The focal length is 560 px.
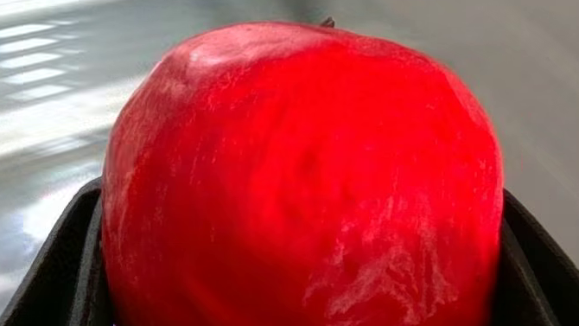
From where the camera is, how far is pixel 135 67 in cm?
57.6

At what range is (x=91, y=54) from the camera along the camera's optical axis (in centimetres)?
56.3

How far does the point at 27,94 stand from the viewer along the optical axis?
0.54 meters

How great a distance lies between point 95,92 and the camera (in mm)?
563

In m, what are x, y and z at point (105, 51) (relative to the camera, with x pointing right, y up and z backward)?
(-0.189, 0.114, -0.568)

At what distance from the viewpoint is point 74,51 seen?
0.56 m

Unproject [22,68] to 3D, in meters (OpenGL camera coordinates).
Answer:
(-0.262, 0.093, -0.536)

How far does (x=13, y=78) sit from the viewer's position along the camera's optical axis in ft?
1.74

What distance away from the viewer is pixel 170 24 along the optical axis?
0.61 m

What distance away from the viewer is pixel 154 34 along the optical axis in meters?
0.60

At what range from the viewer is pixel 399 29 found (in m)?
0.42
